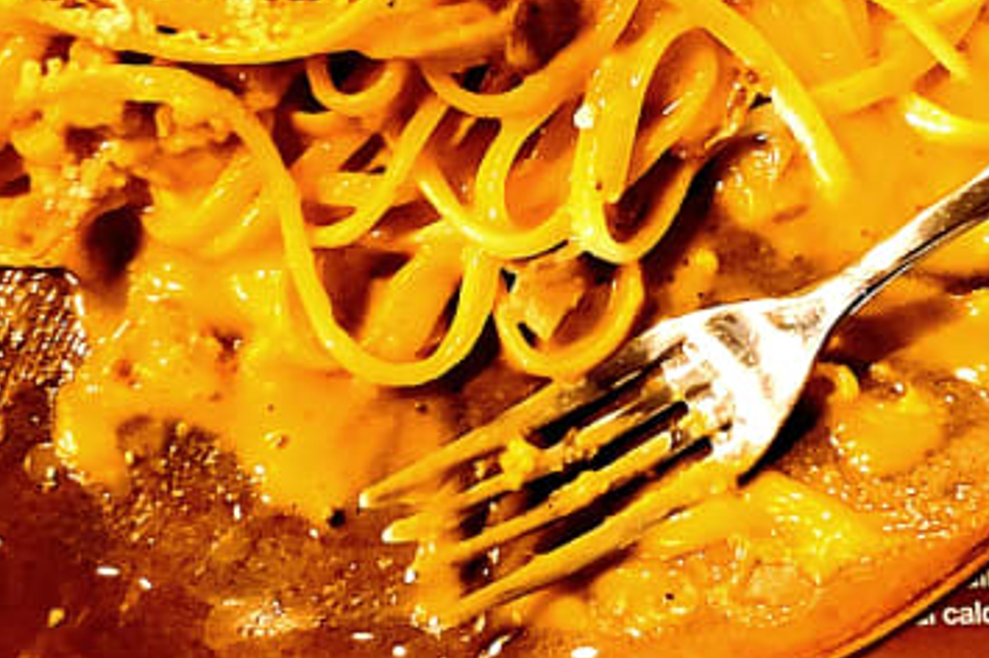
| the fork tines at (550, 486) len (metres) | 0.05 |
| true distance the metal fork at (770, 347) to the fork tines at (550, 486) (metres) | 0.04 |
